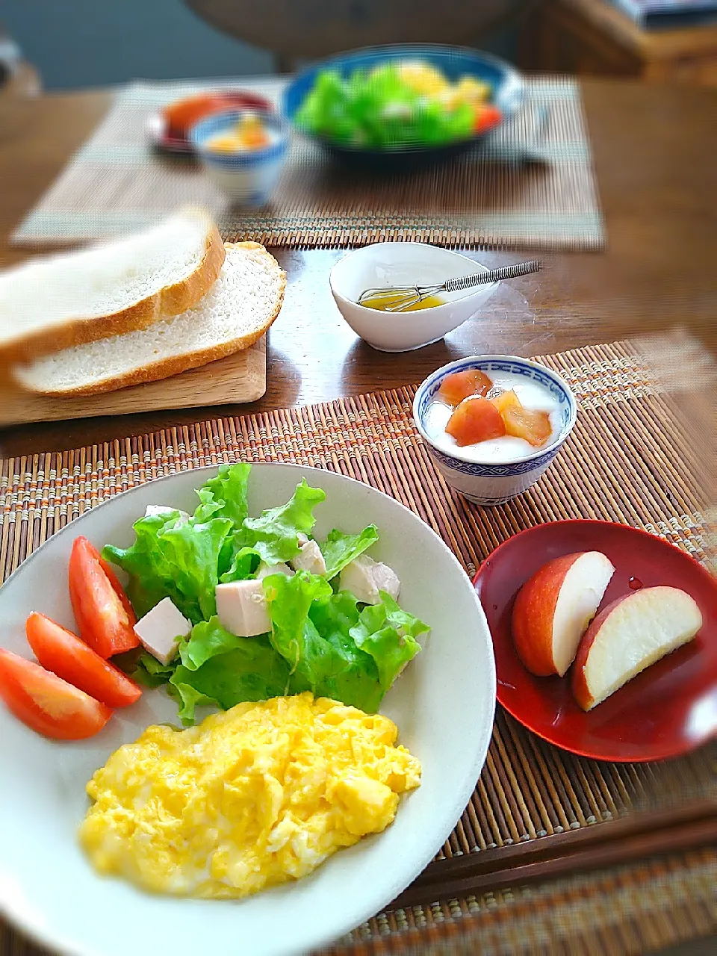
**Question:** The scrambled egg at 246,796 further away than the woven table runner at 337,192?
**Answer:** no

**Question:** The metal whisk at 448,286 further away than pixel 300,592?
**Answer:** yes

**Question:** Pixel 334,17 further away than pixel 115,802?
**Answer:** yes

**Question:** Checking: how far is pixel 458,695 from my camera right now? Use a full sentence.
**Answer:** As far as I can tell, pixel 458,695 is 16.4 inches from the camera.

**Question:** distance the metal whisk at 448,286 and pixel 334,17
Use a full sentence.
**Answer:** The direct distance between the metal whisk at 448,286 and pixel 334,17 works out to 8.6 inches.

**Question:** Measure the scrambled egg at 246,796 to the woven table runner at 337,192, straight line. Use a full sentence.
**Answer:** The estimated distance from the woven table runner at 337,192 to the scrambled egg at 246,796 is 19.2 inches.

